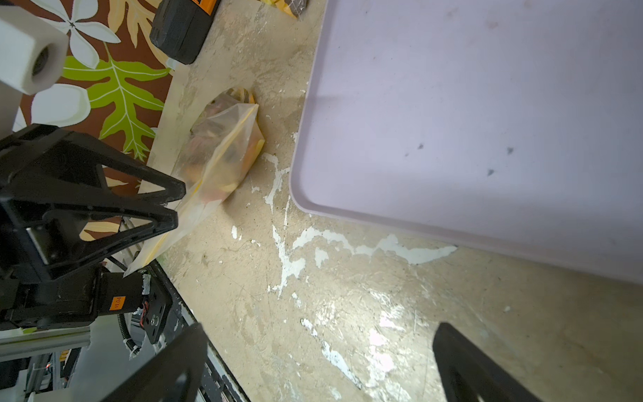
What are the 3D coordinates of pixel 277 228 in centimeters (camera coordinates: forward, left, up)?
(25.2, 4.7, -2.8)

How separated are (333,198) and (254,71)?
0.241 meters

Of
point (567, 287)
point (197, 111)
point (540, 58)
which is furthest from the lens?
point (197, 111)

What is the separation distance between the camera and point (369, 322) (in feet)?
0.569

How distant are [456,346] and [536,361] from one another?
78mm

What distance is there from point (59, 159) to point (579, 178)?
315 mm

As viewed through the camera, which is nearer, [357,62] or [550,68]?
[550,68]

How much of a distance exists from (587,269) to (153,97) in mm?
805

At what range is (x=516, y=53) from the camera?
0.480 feet

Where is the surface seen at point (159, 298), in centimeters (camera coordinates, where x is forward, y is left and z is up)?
(37.4, 26.0, -14.6)

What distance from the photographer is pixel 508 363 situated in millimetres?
125

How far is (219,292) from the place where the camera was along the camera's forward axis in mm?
296

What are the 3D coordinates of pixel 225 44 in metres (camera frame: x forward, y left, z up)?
(0.421, 0.172, 0.261)

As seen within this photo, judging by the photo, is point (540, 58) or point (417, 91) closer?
point (540, 58)

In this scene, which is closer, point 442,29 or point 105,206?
point 105,206

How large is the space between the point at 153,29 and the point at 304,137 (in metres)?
0.501

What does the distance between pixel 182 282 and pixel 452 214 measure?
382 millimetres

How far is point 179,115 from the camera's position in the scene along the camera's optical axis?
50.0 centimetres

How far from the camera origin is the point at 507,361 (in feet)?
0.412

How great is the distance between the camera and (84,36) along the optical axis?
0.501 meters

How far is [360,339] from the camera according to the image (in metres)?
0.176

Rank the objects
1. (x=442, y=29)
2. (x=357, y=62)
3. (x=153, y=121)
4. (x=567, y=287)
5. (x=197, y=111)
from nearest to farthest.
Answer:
(x=567, y=287)
(x=442, y=29)
(x=357, y=62)
(x=197, y=111)
(x=153, y=121)

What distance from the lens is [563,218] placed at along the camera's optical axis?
120 mm
